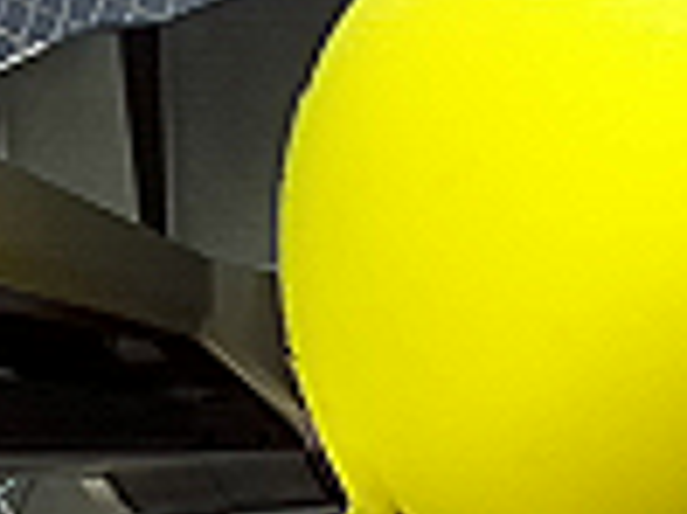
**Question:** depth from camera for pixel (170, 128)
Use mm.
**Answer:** around 508 millimeters

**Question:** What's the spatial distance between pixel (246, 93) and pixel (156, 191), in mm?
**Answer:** around 106 millimeters

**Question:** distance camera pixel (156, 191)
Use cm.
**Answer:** around 48.8 centimeters

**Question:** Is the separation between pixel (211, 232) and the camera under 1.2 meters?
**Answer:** yes

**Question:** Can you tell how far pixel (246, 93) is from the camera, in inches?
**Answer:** around 19.3 inches

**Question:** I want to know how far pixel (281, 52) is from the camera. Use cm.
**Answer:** around 48.7 centimeters

